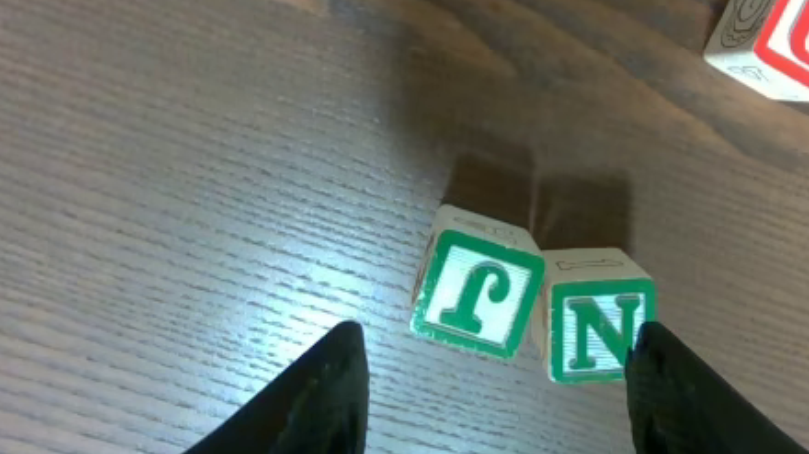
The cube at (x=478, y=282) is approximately 31mm in width.
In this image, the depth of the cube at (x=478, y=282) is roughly 158mm.
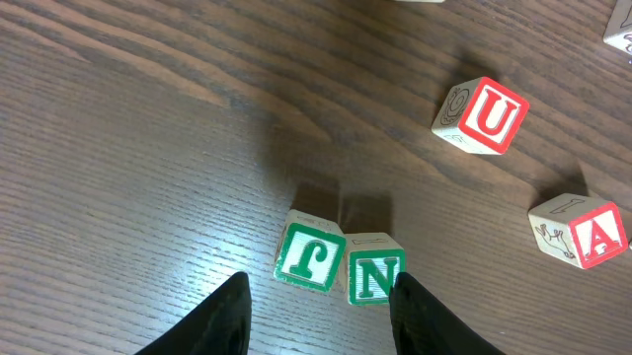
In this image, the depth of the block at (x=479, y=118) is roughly 160mm.
